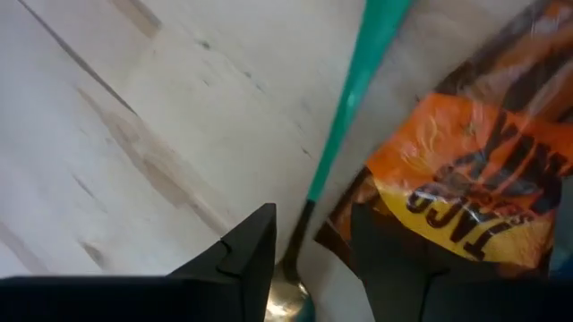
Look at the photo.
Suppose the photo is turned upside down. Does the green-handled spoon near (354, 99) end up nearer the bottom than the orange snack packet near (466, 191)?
Yes.
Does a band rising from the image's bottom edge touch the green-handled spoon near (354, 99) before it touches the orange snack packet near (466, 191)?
No.
